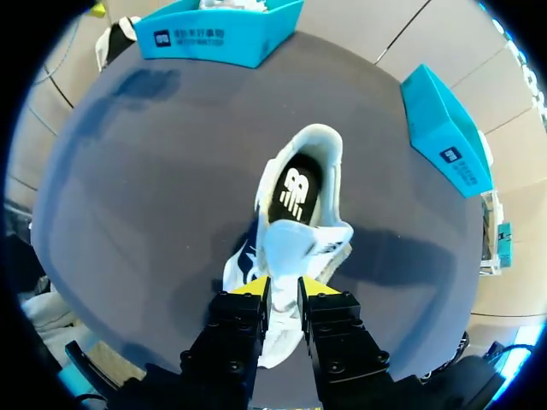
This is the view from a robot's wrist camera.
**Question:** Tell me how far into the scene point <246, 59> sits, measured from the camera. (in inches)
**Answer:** 10.6 in.

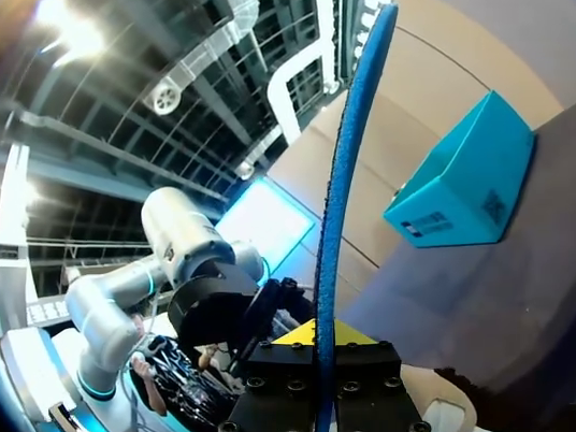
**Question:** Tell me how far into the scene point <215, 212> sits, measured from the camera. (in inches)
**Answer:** 274.5 in.

